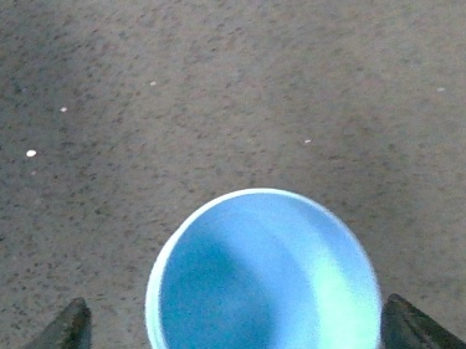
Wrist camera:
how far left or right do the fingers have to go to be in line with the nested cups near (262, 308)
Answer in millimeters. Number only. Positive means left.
-22
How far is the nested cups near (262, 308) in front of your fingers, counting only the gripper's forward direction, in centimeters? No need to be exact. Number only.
10
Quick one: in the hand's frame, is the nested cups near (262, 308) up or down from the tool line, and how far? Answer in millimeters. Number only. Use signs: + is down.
93
